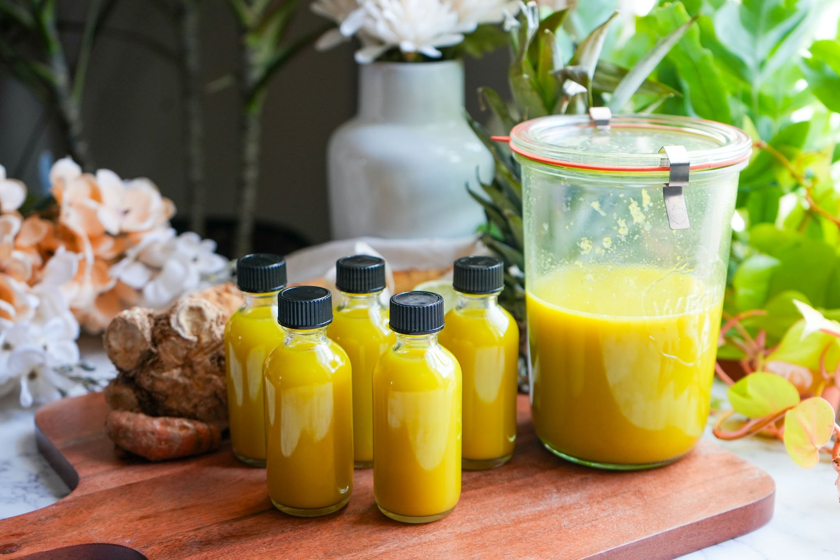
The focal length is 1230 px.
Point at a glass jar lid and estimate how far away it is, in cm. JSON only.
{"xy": [629, 142], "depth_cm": 57.5}
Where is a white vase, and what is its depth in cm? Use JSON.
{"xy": [407, 156], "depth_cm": 76.6}
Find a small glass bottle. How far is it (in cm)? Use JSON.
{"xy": [308, 409], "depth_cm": 52.8}
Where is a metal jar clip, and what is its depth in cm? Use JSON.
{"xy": [676, 186], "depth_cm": 52.5}
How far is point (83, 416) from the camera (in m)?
0.645
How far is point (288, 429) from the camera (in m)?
0.533
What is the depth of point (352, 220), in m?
0.803
